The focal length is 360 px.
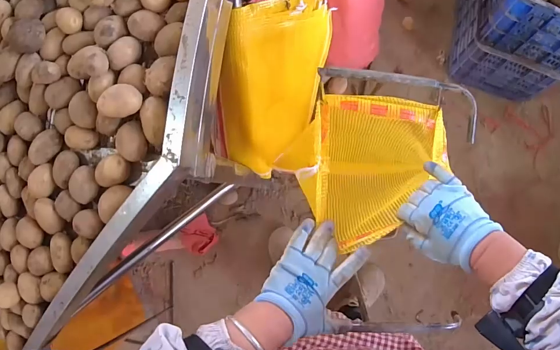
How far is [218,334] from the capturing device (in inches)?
13.46

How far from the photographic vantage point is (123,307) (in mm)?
1190

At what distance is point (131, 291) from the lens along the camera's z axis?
4.018ft

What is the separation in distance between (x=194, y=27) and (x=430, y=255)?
0.402 metres

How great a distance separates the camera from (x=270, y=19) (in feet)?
1.920

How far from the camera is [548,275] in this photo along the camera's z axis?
0.283m

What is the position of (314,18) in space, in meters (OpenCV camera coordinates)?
(0.062, -0.303, 0.641)

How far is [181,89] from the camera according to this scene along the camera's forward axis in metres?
0.411

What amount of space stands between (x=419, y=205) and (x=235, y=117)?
0.414 m

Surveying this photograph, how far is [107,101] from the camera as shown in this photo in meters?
0.410

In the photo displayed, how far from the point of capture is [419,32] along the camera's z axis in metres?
1.215

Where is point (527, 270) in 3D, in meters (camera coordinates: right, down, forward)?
(0.251, 0.104, 0.294)

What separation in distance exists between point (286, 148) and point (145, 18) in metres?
0.454

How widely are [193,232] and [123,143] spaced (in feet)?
2.655

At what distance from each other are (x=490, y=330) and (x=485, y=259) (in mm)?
84

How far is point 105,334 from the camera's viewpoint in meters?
1.102

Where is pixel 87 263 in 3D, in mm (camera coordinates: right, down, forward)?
(-271, 125, 436)
